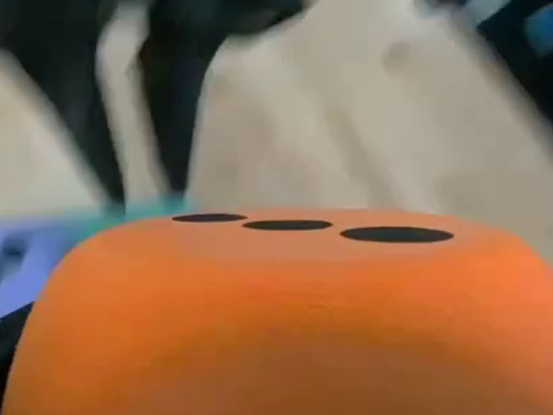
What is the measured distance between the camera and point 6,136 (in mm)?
333

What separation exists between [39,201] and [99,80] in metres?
0.21

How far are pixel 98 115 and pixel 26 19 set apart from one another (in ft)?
0.14

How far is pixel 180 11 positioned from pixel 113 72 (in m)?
0.22

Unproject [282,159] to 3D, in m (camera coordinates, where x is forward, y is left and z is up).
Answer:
(0.368, -0.004, 0.040)

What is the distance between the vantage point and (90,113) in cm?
15.6

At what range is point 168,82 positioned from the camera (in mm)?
177

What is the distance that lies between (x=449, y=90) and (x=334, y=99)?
4.43 inches

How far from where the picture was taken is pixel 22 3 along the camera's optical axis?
0.14 m

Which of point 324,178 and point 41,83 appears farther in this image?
point 324,178

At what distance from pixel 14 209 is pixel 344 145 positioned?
0.27 m

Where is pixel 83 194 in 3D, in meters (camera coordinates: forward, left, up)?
(0.329, 0.151, 0.010)

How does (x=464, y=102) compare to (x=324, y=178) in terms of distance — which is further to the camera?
(x=464, y=102)

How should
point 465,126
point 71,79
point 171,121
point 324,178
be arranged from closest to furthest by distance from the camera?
point 71,79
point 171,121
point 324,178
point 465,126

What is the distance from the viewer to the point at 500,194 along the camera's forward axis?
0.39m

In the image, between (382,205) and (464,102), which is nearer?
(382,205)

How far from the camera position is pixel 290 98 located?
1.275 feet

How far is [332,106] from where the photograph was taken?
1.290 ft

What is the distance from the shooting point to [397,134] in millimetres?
395

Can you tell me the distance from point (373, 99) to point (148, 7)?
26.2 centimetres

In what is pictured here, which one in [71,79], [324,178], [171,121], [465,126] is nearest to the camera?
[71,79]

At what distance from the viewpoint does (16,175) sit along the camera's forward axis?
1.066ft

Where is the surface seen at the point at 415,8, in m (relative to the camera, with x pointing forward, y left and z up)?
(0.445, -0.137, 0.198)
